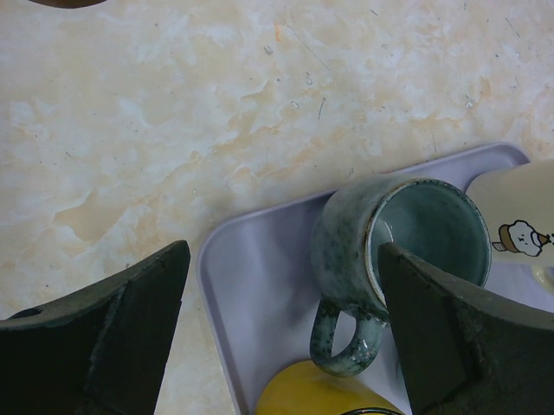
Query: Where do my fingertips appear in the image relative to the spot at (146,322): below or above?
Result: Above.
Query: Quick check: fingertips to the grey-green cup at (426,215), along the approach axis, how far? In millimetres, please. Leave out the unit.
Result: 60
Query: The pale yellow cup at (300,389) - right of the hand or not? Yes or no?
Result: Yes.
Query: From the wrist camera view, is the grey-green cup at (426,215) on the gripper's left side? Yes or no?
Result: No.
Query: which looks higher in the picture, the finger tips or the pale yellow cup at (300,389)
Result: The finger tips.
